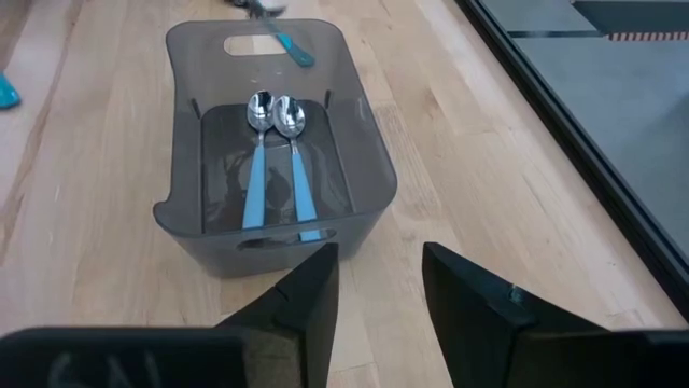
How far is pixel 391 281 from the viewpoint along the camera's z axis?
0.26m

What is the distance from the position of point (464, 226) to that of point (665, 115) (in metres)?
2.33

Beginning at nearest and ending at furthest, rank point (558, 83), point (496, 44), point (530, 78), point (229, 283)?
point (229, 283), point (530, 78), point (496, 44), point (558, 83)

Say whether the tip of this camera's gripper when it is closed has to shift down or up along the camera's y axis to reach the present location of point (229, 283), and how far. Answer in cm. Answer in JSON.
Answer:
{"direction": "down", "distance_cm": 4.4}

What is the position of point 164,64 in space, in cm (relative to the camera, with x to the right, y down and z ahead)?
(-19.1, -13.7, 36.1)

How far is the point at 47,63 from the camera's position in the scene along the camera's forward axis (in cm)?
34.1

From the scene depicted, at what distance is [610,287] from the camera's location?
11.08 inches

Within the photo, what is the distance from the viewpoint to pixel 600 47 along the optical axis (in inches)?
85.55

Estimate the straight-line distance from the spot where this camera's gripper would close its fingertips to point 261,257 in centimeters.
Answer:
13.6

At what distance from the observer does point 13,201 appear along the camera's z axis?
0.26 metres

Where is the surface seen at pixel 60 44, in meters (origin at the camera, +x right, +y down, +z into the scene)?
(-0.296, -0.157, 0.358)

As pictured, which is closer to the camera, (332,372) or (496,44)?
(332,372)

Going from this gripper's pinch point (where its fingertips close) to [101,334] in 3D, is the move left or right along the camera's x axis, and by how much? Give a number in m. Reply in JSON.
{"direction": "left", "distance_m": 0.035}

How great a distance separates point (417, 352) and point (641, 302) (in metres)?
0.19

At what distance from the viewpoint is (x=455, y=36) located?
458mm

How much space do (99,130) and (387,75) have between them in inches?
11.40

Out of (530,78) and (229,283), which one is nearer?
(229,283)

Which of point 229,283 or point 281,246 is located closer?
point 281,246

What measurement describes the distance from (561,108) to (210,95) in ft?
1.19

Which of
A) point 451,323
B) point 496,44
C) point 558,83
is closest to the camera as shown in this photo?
point 451,323

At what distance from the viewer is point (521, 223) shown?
0.31 meters

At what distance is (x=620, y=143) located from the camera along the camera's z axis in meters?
1.72

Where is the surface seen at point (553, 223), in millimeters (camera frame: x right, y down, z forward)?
(185, 25, 310)

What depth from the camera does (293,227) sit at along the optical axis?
19.3cm

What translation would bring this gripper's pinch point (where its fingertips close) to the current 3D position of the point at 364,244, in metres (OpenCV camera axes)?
(0.003, 0.020, 0.168)

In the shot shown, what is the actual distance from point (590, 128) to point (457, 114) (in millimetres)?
1798

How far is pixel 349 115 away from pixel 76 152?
9.06 inches
